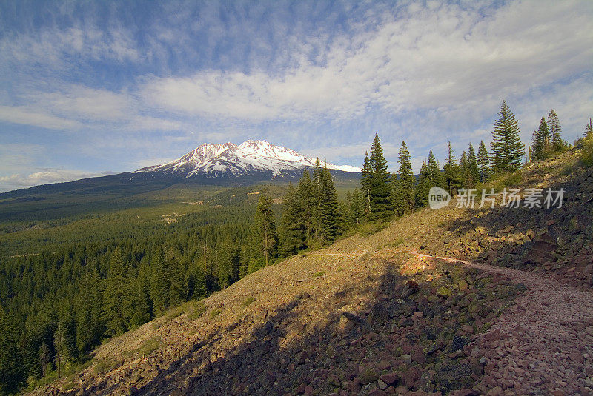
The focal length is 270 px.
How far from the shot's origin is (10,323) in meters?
45.5

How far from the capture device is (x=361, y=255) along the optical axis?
72.1ft

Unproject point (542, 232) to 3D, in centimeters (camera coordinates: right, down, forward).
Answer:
(1118, 158, 1226)

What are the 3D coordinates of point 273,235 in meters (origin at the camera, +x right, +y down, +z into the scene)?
(-3.67, 6.13, 43.84)

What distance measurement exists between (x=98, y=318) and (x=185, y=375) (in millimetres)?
52591

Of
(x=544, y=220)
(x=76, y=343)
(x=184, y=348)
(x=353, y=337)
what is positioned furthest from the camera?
(x=76, y=343)

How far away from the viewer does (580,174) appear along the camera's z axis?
681 inches

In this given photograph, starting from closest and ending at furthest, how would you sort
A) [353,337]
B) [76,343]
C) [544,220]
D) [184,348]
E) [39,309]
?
[353,337] < [544,220] < [184,348] < [76,343] < [39,309]

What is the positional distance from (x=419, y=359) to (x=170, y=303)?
51.2 metres

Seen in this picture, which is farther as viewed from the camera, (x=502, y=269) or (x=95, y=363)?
(x=95, y=363)

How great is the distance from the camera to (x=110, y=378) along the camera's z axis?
55.1 ft

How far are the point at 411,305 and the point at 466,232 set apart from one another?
9.89 metres

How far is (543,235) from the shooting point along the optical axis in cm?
1173

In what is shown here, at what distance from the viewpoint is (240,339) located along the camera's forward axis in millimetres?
14414

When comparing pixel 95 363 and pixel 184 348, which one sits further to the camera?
pixel 95 363

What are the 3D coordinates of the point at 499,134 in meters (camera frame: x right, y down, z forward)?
(33.52, -10.54, 44.69)

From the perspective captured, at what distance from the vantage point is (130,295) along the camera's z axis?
49.9m

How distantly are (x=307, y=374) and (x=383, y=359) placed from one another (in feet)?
9.09

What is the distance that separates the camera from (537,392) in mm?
4527

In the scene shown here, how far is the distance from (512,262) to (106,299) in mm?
64966

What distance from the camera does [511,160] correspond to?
145 ft

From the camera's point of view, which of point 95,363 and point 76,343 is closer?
point 95,363

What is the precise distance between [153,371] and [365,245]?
1928 centimetres
